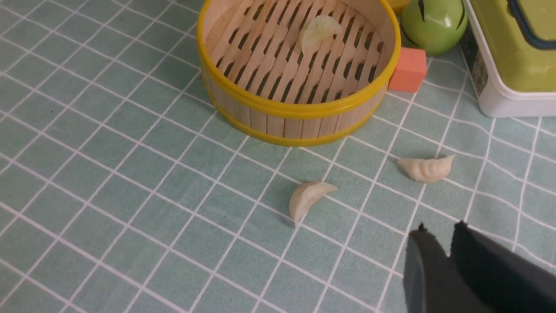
depth check: the spot at x=220, y=241 beyond the spot at x=4, y=84? Yes or no? -> no
Report the point-to-point distance between the spot at x=215, y=127 and the spot at x=510, y=82. Report lengths in millimetres. No need to be exact. -> 317
I'd like the distance from the camera to the spot at x=510, y=82. Report lengths in millimetres. No need to be exact. -> 413
Camera distance of the spot at x=280, y=167 (millimetres)? No need to be exact. -> 420
I need the actual distance from the spot at x=280, y=167 to the spot at x=213, y=166, not the on-screen one. Report lengths in millimetres. No need to be exact. -> 71
